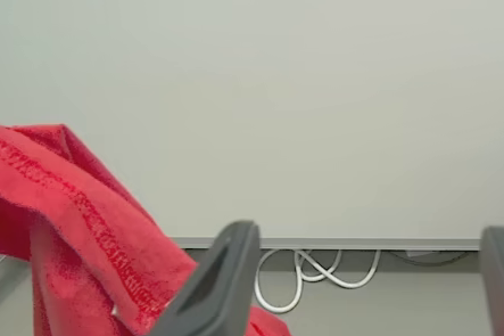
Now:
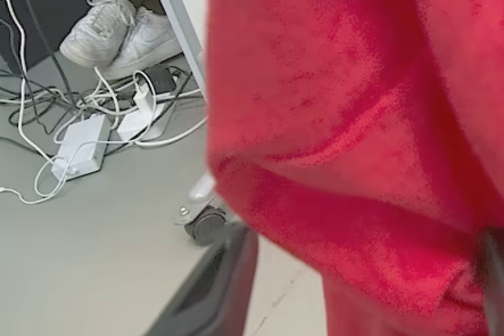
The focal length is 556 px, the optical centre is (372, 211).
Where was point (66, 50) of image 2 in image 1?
out of view
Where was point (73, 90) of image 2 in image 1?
out of view
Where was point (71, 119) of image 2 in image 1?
out of view
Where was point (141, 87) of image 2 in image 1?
out of view
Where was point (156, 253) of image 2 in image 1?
out of view
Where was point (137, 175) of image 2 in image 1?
out of view
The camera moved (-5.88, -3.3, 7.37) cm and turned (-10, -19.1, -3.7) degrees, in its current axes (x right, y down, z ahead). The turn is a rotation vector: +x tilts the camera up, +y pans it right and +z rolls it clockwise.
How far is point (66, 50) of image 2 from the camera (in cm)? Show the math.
Match in image 1: out of view, so can't triangulate
Estimated depth ≈ 134.7 cm
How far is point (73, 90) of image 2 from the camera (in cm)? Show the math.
Match in image 1: out of view, so can't triangulate
Estimated depth ≈ 141.6 cm
